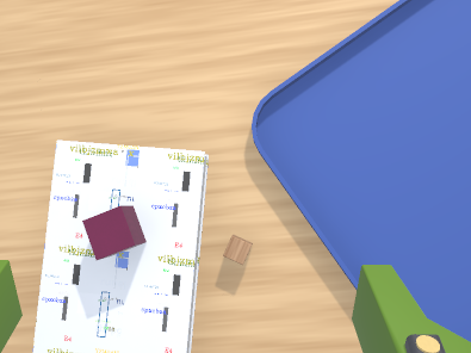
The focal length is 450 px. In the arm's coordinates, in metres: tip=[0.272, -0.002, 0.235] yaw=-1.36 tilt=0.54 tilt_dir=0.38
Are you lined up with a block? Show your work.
Block: pixel (237, 249)
Spot straight below the gripper: (242, 236)
Error right in the picture ≈ -0.003 m
Error up in the picture ≈ -0.009 m
Picture right, in the arm's axes = (cos(yaw), sin(yaw)) = (cos(-1.36), sin(-1.36)) = (0.209, -0.978)
Picture up, in the arm's axes = (-sin(yaw), cos(yaw)) = (0.978, 0.209)
Move = error right * picture right + error up * picture up = -0.003 * (0.209, -0.978) + (-0.009) * (0.978, 0.209) = (-0.009, 0.001) m
Goal = tip + move = (0.272, -0.002) + (-0.009, 0.001) = (0.263, -0.001) m
Distance to move = sqrt((-0.009)^2 + 0.001^2) = 0.009 m
Lined up (within 0.02 m)? 0.009 < 0.02, so yes
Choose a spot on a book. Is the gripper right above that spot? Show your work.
Book: pixel (132, 285)
Spot straight below the gripper: (242, 236)
Error right in the picture ≈ -0.083 m
Error up in the picture ≈ -0.038 m
Picture right, in the arm's axes = (cos(yaw), sin(yaw)) = (cos(-1.36), sin(-1.36)) = (0.209, -0.978)
Picture up, in the arm's axes = (-sin(yaw), cos(yaw)) = (0.978, 0.209)
Move = error right * picture right + error up * picture up = -0.083 * (0.209, -0.978) + (-0.038) * (0.978, 0.209) = (-0.055, 0.073) m
Goal = tip + move = (0.272, -0.002) + (-0.055, 0.073) = (0.217, 0.071) m
Distance to move = sqrt((-0.055)^2 + 0.073^2) = 0.091 m
Lined up (within 0.02 m)? 0.091 >= 0.02, so no
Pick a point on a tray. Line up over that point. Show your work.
Tray: pixel (459, 154)
Spot straight below the gripper: (242, 236)
Error right in the picture ≈ 0.168 m
Error up in the picture ≈ 0.068 m
Picture right, in the arm's axes = (cos(yaw), sin(yaw)) = (cos(-1.36), sin(-1.36)) = (0.209, -0.978)
Picture up, in the arm's axes = (-sin(yaw), cos(yaw)) = (0.978, 0.209)
Move = error right * picture right + error up * picture up = 0.168 * (0.209, -0.978) + 0.068 * (0.978, 0.209) = (0.102, -0.150) m
Goal = tip + move = (0.272, -0.002) + (0.102, -0.150) = (0.374, -0.152) m
Distance to move = sqrt(0.102^2 + (-0.150)^2) = 0.181 m
Lined up before the move (within 0.02 m)? 0.181 >= 0.02, so no
